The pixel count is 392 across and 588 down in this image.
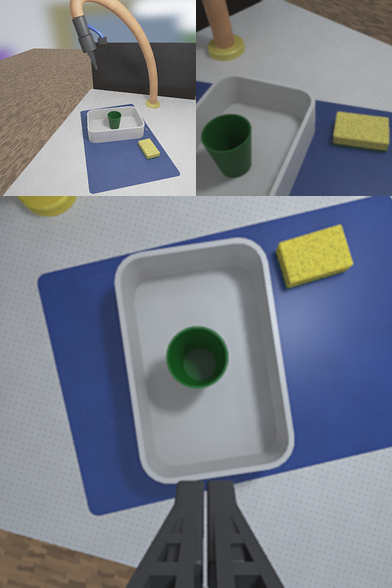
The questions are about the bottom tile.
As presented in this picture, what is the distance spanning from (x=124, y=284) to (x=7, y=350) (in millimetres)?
211

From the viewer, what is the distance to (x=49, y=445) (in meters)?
0.469

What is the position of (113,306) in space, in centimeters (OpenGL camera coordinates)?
(-12.1, 12.8, -46.7)

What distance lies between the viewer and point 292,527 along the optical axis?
45.1 centimetres

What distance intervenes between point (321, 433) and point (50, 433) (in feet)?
1.307

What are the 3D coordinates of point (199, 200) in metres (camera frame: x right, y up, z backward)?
(0.006, 0.285, -0.464)

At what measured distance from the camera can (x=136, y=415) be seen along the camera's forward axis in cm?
38.9

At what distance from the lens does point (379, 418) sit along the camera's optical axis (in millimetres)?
447

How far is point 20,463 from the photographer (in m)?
0.471

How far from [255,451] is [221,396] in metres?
0.095

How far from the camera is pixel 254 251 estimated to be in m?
0.391

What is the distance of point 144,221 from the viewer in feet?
1.532

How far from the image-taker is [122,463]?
0.464 metres

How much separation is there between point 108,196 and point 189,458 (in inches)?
15.97

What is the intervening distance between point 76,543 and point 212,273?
44.5 centimetres

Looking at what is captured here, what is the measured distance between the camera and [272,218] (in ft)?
1.504

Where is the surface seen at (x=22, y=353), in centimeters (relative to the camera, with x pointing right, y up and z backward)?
(-25.6, 5.7, -47.3)
